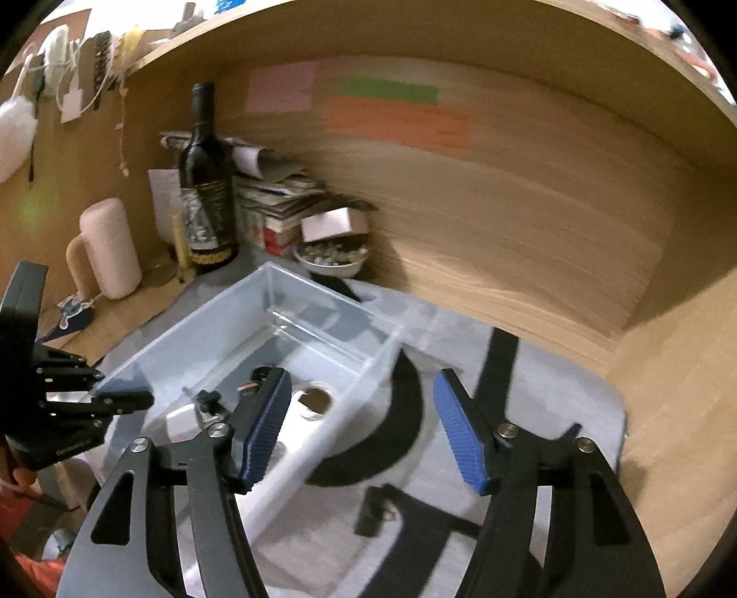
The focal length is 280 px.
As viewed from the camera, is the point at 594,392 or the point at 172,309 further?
the point at 172,309

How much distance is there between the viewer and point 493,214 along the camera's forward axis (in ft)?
1.095

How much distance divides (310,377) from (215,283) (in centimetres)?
20.0

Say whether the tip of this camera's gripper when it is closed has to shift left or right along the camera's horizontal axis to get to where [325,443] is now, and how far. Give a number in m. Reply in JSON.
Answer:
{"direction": "left", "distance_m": 0.029}

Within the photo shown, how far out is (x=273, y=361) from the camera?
0.289 meters

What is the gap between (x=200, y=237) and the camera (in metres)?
0.325

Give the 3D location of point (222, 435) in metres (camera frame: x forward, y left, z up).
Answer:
(0.067, 0.039, -0.037)

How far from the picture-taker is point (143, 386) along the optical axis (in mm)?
191

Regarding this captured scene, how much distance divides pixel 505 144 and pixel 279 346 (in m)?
0.364

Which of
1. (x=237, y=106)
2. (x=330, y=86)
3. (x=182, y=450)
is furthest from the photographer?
(x=237, y=106)

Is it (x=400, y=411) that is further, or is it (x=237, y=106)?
(x=237, y=106)

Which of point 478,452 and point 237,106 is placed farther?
point 237,106

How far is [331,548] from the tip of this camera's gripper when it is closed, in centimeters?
14.8

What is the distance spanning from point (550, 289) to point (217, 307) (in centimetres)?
41.9

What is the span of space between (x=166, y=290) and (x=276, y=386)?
0.398m

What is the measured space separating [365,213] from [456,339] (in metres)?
0.228

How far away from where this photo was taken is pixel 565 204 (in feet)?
0.898

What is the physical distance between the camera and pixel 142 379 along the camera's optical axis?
0.188m

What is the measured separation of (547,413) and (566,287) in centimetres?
18.1

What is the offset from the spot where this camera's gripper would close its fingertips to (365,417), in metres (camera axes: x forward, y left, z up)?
(0.122, -0.004, -0.068)

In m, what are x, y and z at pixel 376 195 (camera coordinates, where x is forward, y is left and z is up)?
(0.399, -0.023, 0.163)

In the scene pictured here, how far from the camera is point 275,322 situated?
1.073ft

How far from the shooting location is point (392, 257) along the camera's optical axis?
1.440 feet

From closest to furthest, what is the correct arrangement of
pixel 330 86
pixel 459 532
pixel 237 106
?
pixel 459 532 → pixel 330 86 → pixel 237 106

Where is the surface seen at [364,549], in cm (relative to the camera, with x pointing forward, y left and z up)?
(15.5, -0.3, -18.3)

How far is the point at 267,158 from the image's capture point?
0.388m

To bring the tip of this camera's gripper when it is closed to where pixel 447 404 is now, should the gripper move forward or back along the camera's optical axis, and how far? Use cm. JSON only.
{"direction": "back", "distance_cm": 2.9}
